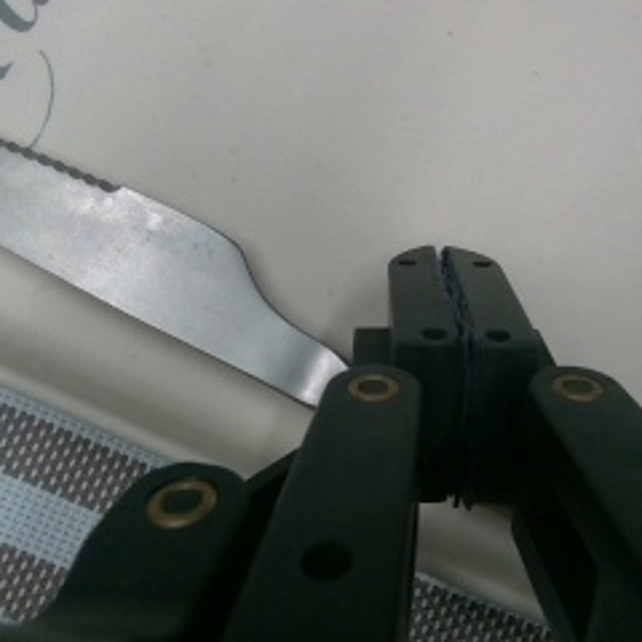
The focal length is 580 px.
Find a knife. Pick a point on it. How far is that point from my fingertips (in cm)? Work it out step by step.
Where the fingertips would meet: pixel (424, 296), depth ≈ 10.8 cm
Knife: pixel (148, 260), depth ≈ 10.9 cm
Ahead = object depth − fingertip depth = 10.9 − 10.8 = 0.1 cm
Right of the fingertips ≈ -5.2 cm
Down from the fingertips ≈ -0.7 cm
Total distance = √(ahead² + right² + down²) = √(0.1² + (-5.2)² + (-0.7)²) = 5.2 cm
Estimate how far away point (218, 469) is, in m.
0.064
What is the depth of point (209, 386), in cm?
10.7
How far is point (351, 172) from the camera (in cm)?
11.3
